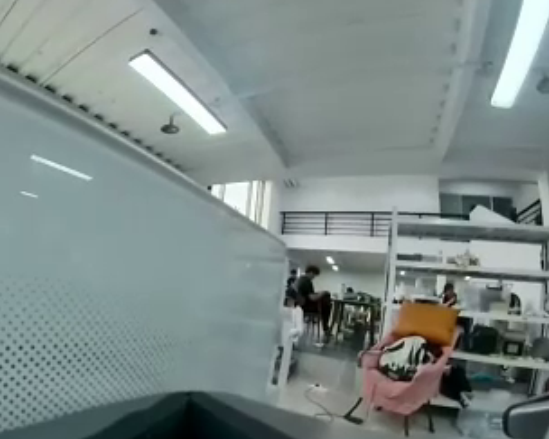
How long would a straight line from the spot at (103, 80) to the spot at (129, 114) be (feet)? roughly 2.1 feet
Looking at this photo, what's the depth of the spot at (129, 114) (feet)? roughly 9.3 feet
Which one's nearer, the spot at (217, 127) or the spot at (401, 145)? the spot at (217, 127)
What's the range from the camera to the spot at (383, 82) (feet)? roughly 8.0 feet
Camera distance of the spot at (103, 80) (feet)? roughly 7.4 feet
